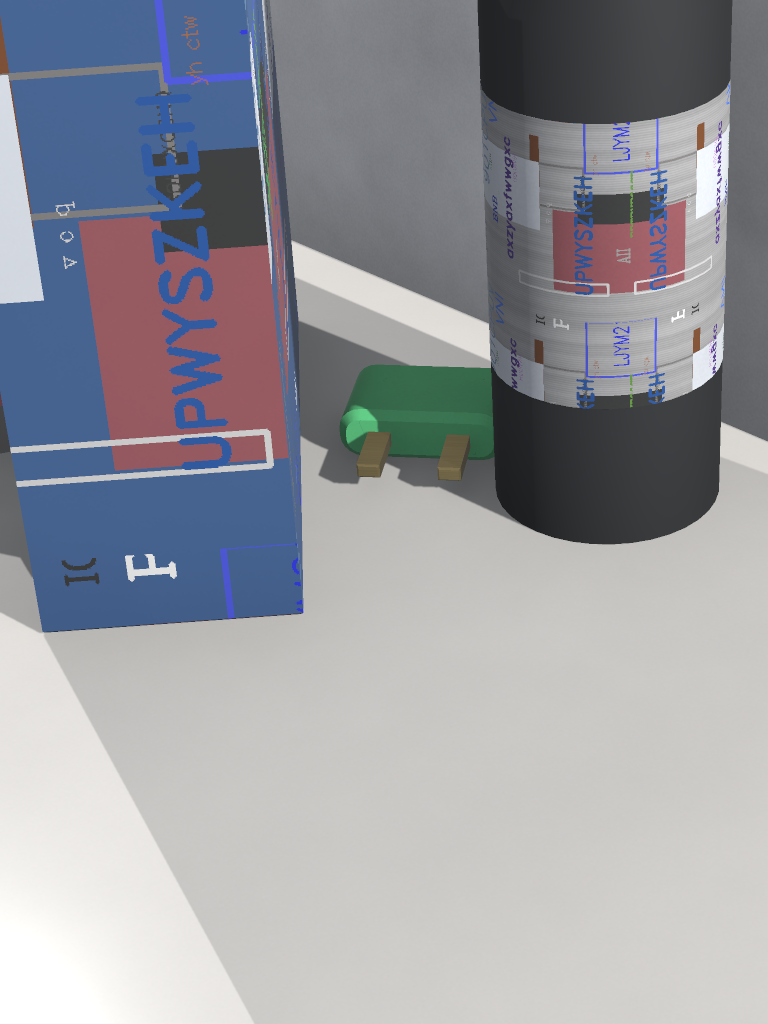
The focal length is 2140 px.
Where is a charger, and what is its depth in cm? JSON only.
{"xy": [419, 417], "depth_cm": 58.6}
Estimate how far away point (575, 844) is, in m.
0.454
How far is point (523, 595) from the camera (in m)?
0.534
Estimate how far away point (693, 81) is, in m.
0.492
